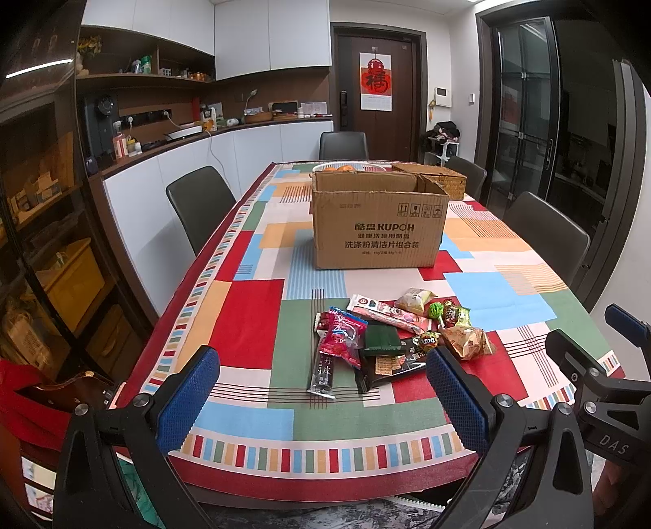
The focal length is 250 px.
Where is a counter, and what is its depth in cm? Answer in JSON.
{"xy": [212, 138], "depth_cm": 146.5}
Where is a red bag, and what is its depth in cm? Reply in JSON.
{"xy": [342, 338], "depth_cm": 28.9}
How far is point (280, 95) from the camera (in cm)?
188.8
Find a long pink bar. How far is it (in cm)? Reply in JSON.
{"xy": [391, 313], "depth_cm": 34.3}
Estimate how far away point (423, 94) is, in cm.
186.2
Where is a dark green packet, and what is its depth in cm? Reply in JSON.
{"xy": [381, 338], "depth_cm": 29.8}
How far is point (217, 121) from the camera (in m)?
1.932
